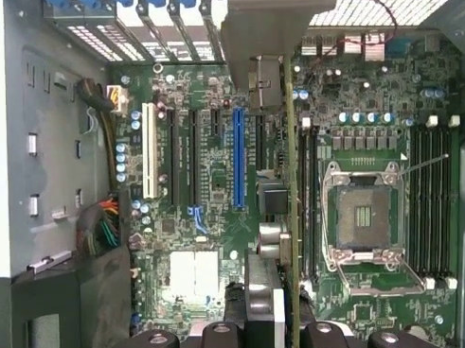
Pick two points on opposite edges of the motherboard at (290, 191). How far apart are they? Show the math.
Physical span: about 30.5 cm
Opposite edges: (130, 191), (456, 193)
Span in the image = sqrt((456 - 130)^2 + (193 - 191)^2) = 326 px
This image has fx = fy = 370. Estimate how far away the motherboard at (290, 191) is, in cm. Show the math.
Distance from the camera = focal length * physical span / span in the image = 370 * 30.5 / 326 = 34.6 cm
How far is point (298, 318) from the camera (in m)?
0.112
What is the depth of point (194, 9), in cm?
23.8
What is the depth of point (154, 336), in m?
0.100
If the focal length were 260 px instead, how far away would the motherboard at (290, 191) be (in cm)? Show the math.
Distance from the camera = focal length * physical span / span in the image = 260 * 30.5 / 326 = 24.3 cm
